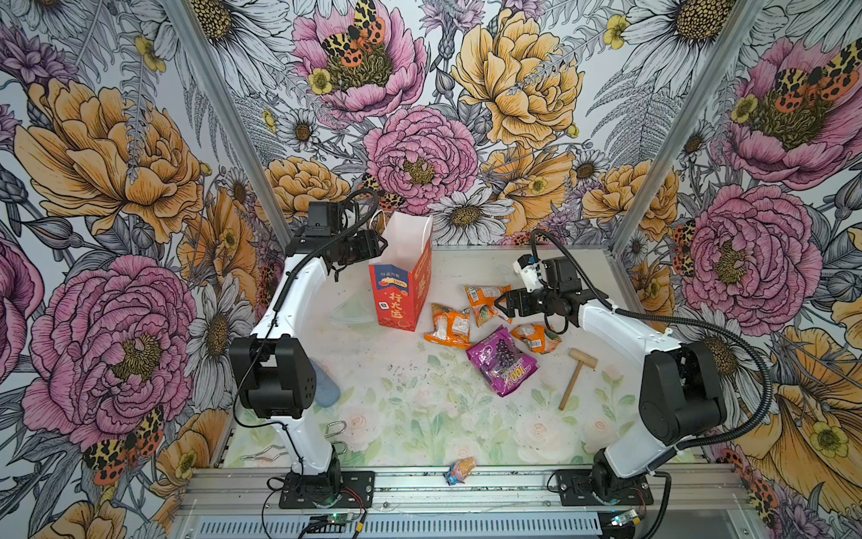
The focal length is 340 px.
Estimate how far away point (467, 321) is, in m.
1.009
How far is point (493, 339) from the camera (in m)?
0.910
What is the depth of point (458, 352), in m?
0.973
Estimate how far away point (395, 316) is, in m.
0.969
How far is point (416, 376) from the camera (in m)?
0.930
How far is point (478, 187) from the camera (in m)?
1.086
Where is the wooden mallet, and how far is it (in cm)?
(583, 358), 94.2 cm
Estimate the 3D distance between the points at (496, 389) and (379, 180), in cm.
70.2
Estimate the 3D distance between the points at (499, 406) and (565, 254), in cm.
45.0
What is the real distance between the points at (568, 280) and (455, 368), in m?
0.399
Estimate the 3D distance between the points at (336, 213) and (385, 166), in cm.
38.6
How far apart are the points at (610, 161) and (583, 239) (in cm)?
32.4
